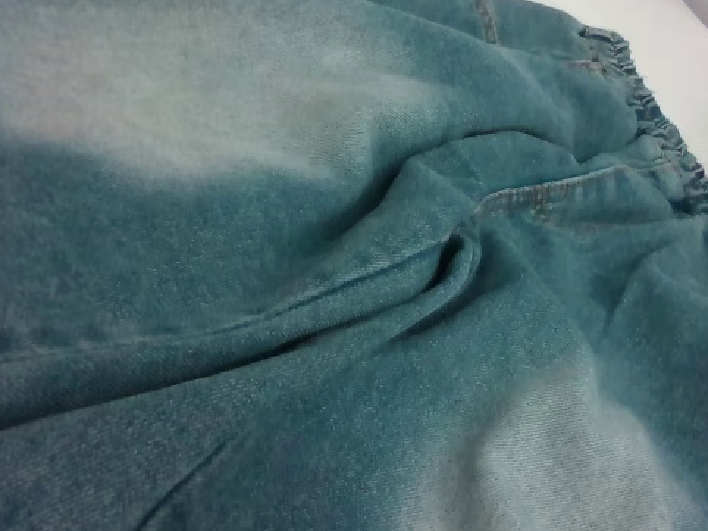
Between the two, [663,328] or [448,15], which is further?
[448,15]

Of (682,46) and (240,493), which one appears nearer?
(240,493)

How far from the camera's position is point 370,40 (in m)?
0.36

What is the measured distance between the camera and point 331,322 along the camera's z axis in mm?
249

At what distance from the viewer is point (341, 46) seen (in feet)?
1.18

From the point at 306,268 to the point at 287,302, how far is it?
0.093 feet

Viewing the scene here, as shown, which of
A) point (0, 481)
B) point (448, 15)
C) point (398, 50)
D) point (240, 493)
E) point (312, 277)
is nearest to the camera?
point (0, 481)

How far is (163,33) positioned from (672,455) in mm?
243

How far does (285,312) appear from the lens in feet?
0.79

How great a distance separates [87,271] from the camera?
0.749ft

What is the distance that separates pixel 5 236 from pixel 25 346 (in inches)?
1.59

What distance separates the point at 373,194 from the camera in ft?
1.08

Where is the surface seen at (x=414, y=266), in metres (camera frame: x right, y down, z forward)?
(0.019, 0.000, 0.285)

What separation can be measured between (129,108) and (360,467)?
0.14 metres

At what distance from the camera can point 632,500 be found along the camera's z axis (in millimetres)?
295

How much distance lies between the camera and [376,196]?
0.33m

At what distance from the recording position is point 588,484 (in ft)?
0.95

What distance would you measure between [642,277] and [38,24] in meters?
0.27

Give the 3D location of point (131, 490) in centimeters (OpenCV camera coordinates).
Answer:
(-4.5, 4.5, 18.1)

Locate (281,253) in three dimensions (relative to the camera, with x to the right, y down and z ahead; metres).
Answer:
(-0.023, -0.004, 0.280)

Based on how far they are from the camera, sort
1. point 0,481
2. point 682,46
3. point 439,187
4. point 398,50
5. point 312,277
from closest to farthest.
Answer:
point 0,481, point 312,277, point 439,187, point 398,50, point 682,46

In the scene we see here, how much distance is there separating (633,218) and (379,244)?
19.9 centimetres

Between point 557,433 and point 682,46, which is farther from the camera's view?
point 682,46
